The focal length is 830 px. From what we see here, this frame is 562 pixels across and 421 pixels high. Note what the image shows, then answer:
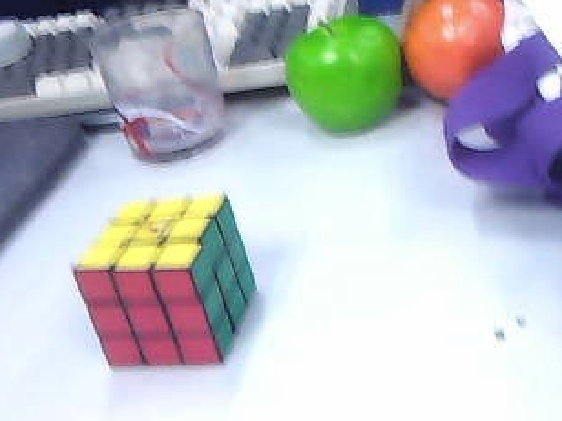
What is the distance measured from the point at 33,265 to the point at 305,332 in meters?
0.19

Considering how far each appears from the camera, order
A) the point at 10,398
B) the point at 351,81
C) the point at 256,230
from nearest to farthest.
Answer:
the point at 10,398, the point at 256,230, the point at 351,81

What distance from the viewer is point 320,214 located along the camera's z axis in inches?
18.69

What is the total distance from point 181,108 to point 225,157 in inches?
1.74

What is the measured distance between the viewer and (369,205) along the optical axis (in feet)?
1.54

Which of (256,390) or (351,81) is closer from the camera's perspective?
(256,390)

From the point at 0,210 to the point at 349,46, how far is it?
24.1cm

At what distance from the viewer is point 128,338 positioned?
0.39 meters

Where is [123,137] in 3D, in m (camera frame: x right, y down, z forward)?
(-0.118, -0.055, 0.633)

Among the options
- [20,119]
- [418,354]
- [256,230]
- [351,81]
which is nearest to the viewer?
[418,354]

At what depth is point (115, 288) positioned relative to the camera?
37.2cm

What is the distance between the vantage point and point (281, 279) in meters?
0.43

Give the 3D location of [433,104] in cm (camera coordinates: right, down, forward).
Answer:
(10.5, -7.3, 56.4)

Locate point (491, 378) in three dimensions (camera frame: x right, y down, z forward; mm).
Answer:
(85, 67, 336)

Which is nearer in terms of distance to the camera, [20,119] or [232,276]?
[232,276]

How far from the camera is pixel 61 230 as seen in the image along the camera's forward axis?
527mm

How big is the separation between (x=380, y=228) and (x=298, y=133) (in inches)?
5.72

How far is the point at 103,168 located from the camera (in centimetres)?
59.5

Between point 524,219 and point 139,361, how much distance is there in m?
0.20

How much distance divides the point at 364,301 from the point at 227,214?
77 millimetres

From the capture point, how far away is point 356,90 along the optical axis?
0.52m

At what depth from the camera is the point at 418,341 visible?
0.36m

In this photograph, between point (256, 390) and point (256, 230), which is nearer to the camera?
point (256, 390)
